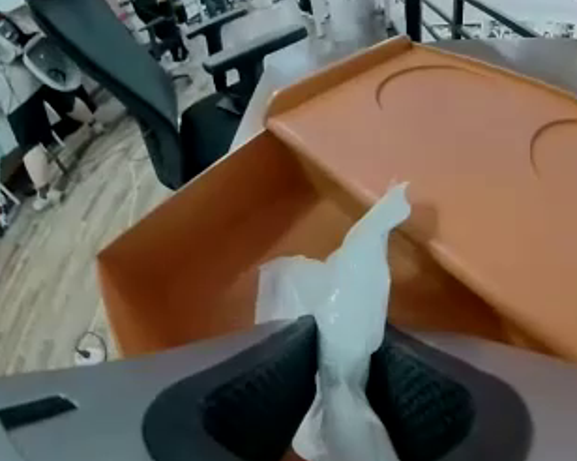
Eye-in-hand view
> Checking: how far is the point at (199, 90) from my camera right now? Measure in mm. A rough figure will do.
2345
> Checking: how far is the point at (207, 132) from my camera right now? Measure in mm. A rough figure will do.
881
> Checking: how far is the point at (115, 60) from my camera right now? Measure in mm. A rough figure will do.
599
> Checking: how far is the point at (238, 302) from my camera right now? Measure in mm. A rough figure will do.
177
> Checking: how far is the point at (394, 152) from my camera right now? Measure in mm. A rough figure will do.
119
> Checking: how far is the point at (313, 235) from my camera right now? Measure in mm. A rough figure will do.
184
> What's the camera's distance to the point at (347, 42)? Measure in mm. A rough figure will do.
2668
